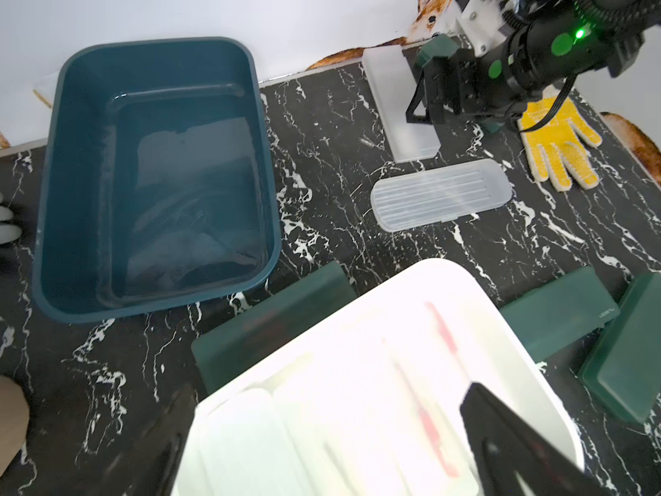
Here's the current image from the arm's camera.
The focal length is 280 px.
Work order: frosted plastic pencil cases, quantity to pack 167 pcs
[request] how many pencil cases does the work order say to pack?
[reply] 167 pcs
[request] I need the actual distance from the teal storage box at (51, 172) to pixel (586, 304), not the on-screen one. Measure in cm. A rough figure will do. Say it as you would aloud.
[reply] Sixty-eight centimetres
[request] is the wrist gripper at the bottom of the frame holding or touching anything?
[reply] Its two dark fingers straddle the white bin at the bottom, but I can't tell whether they're touching it.
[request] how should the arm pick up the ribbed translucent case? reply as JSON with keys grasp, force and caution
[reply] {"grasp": "pinch across the narrow sides near the middle", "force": "light", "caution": "thin plastic may flex or the lid may pop open"}
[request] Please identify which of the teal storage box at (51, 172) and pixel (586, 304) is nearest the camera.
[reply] The teal storage box at (51, 172)
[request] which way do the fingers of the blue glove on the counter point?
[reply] The glove on the counter is yellow, not blue, and its fingers point toward the bottom of the photo.
